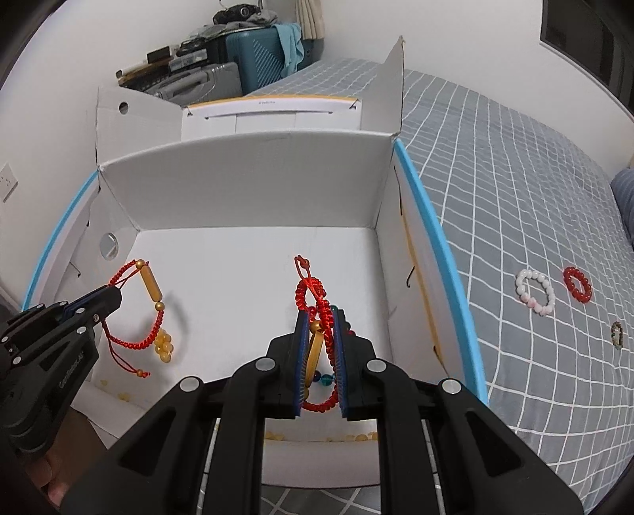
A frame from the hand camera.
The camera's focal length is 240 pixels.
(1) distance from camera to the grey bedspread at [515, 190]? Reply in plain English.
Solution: Close to 37.3 cm.
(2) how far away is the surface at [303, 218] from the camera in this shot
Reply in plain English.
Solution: The depth is 26.8 cm.
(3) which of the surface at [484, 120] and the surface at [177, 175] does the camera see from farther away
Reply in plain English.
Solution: The surface at [484, 120] is deeper.
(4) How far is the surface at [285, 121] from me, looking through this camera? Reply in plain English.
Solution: About 37.7 cm from the camera.
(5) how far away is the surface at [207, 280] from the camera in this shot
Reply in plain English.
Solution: Depth: 23.4 cm.
